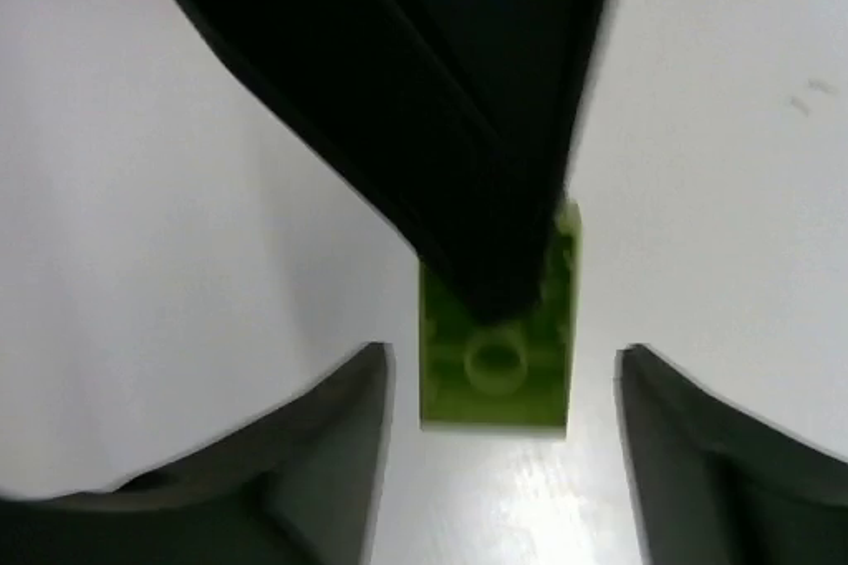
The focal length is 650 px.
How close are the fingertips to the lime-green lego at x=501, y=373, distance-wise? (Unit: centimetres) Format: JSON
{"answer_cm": 0.8}

